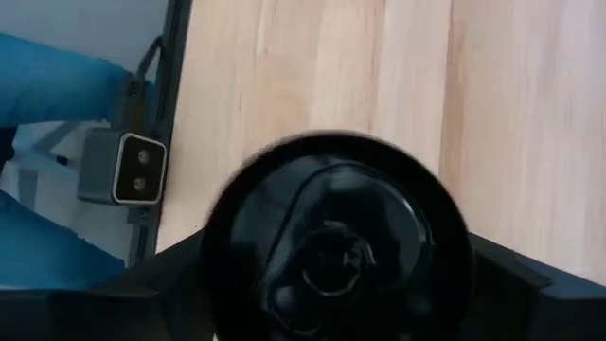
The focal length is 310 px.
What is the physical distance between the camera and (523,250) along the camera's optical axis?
0.197 meters

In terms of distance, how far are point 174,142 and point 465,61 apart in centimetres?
21.7

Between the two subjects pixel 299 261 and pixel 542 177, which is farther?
pixel 542 177

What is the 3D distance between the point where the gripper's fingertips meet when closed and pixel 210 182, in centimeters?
13.8

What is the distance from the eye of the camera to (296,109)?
22.2 cm

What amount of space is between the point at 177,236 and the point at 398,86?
0.191m

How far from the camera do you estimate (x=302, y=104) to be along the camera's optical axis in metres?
0.222

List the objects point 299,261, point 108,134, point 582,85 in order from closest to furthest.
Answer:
point 299,261
point 108,134
point 582,85

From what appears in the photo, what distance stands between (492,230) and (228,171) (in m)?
0.184

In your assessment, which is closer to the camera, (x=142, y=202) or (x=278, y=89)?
(x=142, y=202)

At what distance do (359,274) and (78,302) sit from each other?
51 millimetres

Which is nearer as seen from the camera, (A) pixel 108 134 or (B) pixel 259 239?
(B) pixel 259 239

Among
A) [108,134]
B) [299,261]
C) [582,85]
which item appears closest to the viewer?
[299,261]

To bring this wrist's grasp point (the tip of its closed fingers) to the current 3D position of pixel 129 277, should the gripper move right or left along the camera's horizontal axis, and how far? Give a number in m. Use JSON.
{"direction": "left", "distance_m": 0.046}

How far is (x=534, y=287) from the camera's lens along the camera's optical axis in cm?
5.9

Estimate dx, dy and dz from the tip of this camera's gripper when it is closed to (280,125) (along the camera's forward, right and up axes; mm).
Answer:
(113, -25, 52)

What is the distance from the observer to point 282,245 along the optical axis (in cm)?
6.8

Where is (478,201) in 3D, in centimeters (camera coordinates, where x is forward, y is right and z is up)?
(20.3, 11.8, -1.9)

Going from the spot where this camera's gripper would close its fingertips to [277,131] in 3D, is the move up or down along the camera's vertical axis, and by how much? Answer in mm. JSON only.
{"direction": "up", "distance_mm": 48}

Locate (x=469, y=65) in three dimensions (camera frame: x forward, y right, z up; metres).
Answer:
(0.212, 0.117, 0.074)

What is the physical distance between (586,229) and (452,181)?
0.285 feet

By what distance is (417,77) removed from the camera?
0.215 metres

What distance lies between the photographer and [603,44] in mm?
204

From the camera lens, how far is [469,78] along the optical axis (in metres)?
0.211

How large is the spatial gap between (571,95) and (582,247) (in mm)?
100

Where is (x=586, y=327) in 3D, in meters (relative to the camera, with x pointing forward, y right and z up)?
(0.050, 0.047, -0.025)

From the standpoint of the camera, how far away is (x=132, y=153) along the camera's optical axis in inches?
7.40
